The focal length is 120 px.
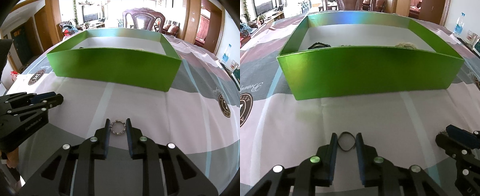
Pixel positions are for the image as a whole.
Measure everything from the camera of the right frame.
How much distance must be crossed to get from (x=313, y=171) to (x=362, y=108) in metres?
0.106

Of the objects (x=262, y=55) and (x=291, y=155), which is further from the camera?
(x=262, y=55)

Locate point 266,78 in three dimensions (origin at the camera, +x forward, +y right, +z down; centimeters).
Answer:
(18.1, -17.7, -4.1)

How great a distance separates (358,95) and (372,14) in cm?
22.3

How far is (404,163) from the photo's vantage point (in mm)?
115

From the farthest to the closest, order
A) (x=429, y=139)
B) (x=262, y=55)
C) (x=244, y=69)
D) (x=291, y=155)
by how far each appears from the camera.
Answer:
(x=262, y=55), (x=244, y=69), (x=429, y=139), (x=291, y=155)

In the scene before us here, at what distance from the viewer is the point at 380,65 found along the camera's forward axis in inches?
5.33

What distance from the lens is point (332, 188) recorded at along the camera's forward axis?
0.093 m

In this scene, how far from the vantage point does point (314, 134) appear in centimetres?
12.8

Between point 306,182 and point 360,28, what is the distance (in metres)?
0.319

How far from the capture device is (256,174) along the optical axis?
81mm

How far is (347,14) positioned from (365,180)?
0.309m

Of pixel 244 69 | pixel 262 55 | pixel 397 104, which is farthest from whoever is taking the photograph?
pixel 262 55

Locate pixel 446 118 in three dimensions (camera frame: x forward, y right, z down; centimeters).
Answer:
(15.9, 13.9, 3.0)

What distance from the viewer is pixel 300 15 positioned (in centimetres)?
52.4

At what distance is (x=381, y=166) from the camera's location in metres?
0.067

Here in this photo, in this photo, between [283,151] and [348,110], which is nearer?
[283,151]

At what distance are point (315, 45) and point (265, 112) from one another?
0.143 m

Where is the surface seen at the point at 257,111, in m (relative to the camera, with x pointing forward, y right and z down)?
(0.135, -0.153, 0.018)

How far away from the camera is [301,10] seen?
3.215 meters

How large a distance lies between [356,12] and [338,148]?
28.7 centimetres

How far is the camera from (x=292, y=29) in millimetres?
355

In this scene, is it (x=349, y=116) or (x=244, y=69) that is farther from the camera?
(x=244, y=69)
